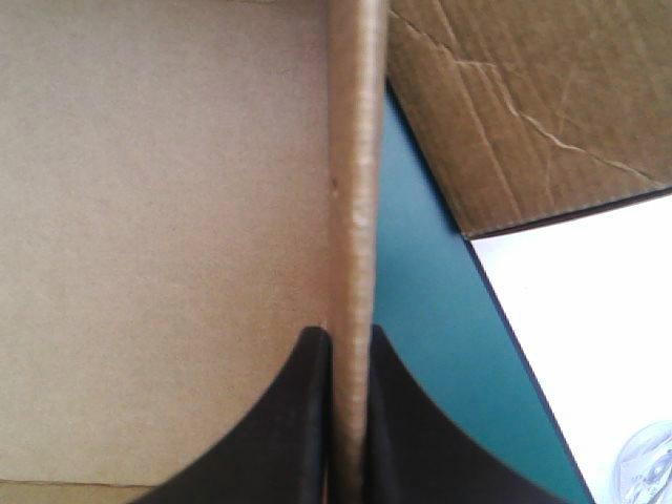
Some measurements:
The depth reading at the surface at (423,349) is 208 millimetres.
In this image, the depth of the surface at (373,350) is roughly 104 millimetres.
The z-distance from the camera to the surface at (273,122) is 164 millimetres.
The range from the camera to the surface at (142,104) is 164 millimetres.
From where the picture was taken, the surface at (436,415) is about 82 millimetres away.
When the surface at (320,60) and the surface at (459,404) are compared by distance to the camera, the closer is the surface at (320,60).
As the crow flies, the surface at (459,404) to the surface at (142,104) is 164 millimetres.
